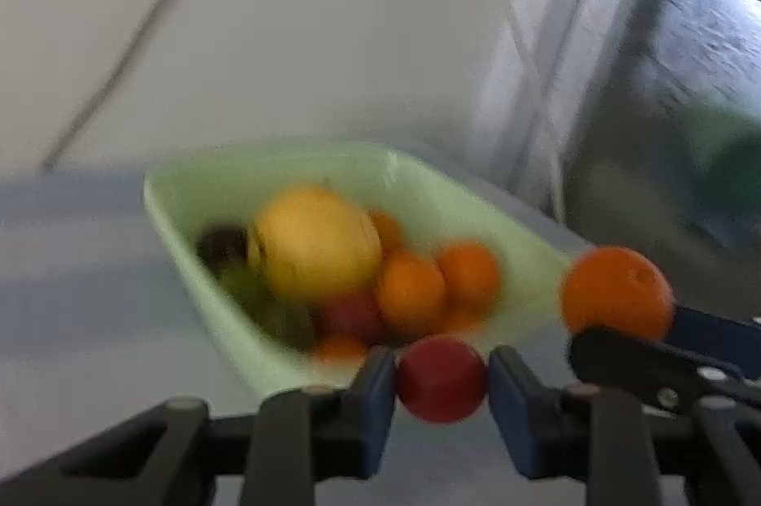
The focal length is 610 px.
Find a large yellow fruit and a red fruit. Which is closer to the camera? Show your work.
Large yellow fruit: pixel (316, 247), depth ≈ 26.4 cm
Red fruit: pixel (438, 372), depth ≈ 14.3 cm
Comparison: 14.3 < 26.4
Answer: red fruit
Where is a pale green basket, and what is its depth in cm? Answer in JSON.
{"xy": [194, 193], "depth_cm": 28.9}
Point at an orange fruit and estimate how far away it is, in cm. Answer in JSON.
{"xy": [470, 270], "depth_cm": 29.9}
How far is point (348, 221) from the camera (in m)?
0.28
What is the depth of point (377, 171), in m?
0.36
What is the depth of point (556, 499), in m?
0.23
